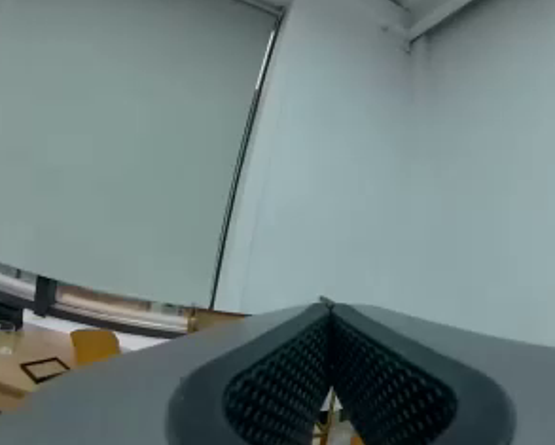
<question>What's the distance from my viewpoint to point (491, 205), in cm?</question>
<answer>approximately 117.7 centimetres</answer>
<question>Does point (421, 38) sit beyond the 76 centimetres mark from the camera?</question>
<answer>yes</answer>
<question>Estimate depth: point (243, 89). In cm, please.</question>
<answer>approximately 158.0 centimetres</answer>
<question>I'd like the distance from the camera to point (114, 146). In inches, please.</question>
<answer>approximately 54.4 inches</answer>
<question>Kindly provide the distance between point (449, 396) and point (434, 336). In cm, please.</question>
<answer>approximately 2.6 centimetres</answer>
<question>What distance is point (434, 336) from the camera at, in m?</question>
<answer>approximately 0.079 metres</answer>
